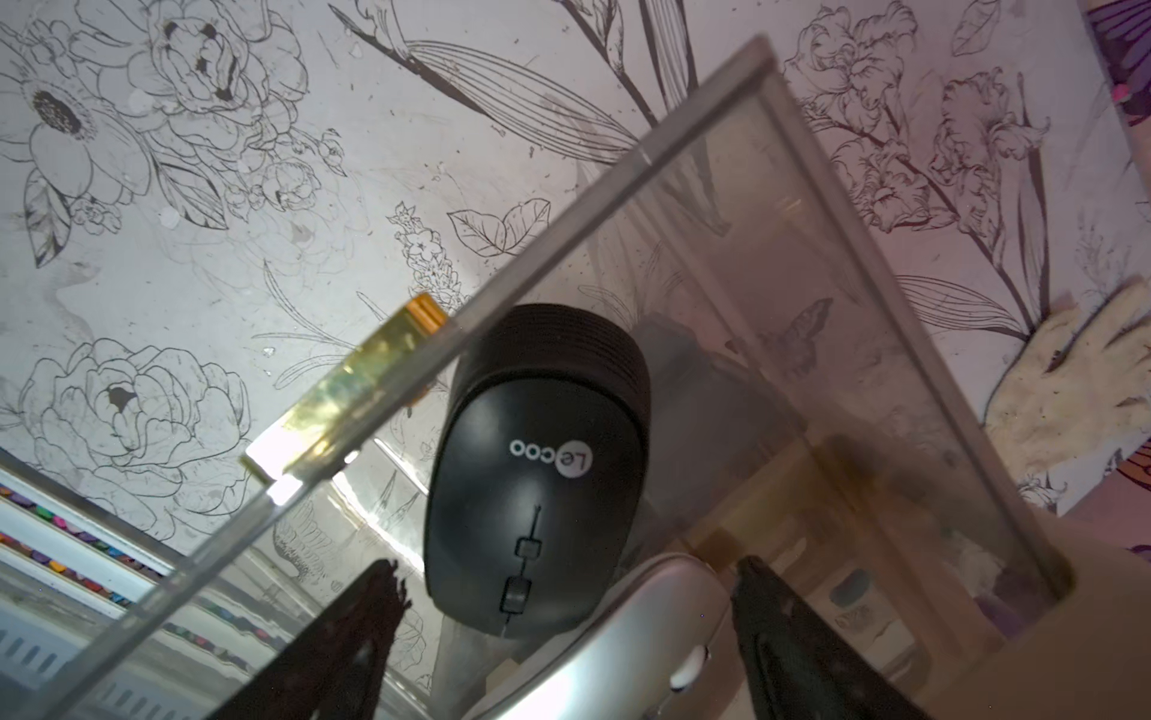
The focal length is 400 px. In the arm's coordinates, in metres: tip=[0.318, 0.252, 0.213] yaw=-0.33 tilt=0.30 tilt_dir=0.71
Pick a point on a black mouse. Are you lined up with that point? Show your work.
Black mouse: at (493, 506)
Where the gripper would land: (525, 366)
Gap right in the image ≈ -0.017 m
Gap up in the image ≈ 0.008 m, ignoring height (the point only appears below the landing spot because of the viewpoint)
Image right, in the arm's axes = (cos(yaw), sin(yaw)) = (cos(-0.33), sin(-0.33)) = (0.946, -0.324)
Image up, in the arm's axes = (-sin(yaw), cos(yaw)) = (0.324, 0.946)
Move = gap right × image right + gap up × image up = -0.017 × (0.946, -0.324) + 0.008 × (0.324, 0.946) = (-0.013, 0.013) m
Goal = tip + move = (0.318, 0.252) + (-0.013, 0.013) = (0.305, 0.265) m
Length of the move = √((-0.013)² + 0.013²) = 0.018 m
Lined up (within 0.02 m)? 0.018 < 0.02, so yes
